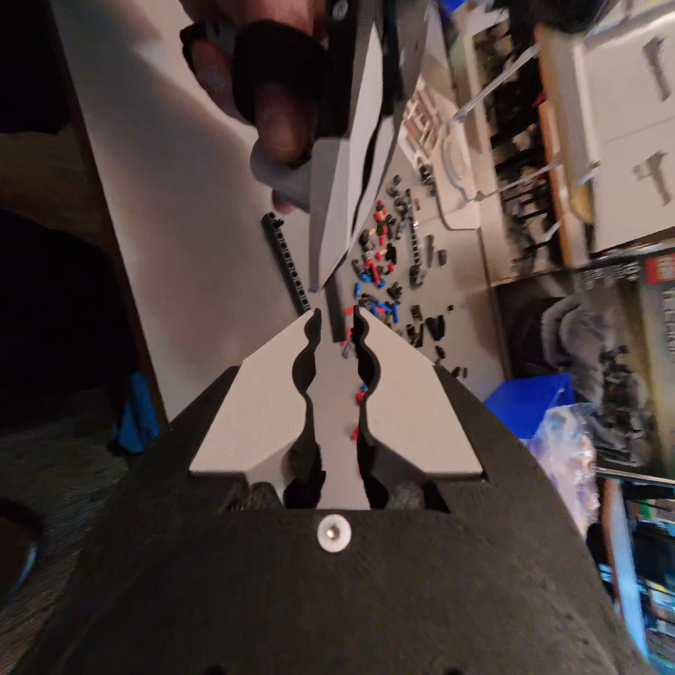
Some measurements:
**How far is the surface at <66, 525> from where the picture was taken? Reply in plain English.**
Relative to the camera, the surface at <66, 525> sits at a depth of 66.5 cm.

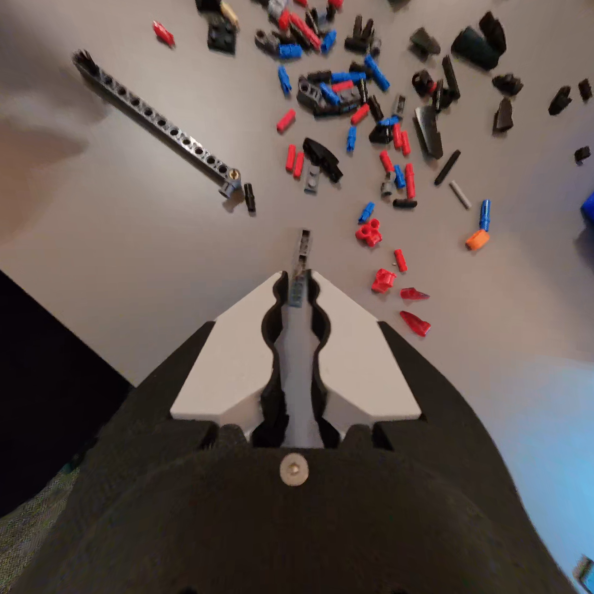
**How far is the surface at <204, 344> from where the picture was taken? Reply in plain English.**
Relative to the camera, the surface at <204, 344> sits at a depth of 8.3 cm.

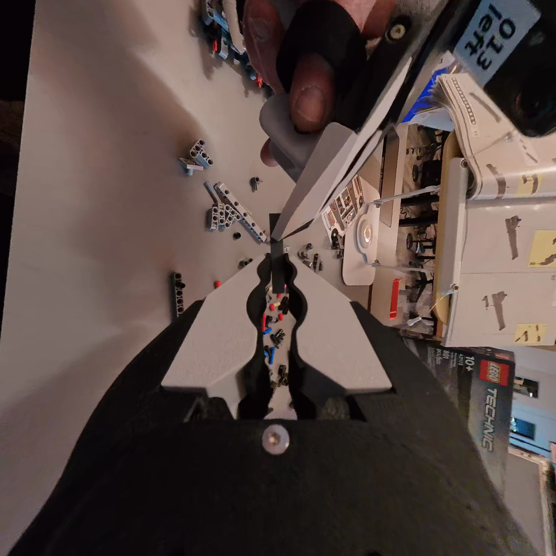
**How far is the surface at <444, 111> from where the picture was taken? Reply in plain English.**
Relative to the camera, the surface at <444, 111> sits at a depth of 42.7 cm.

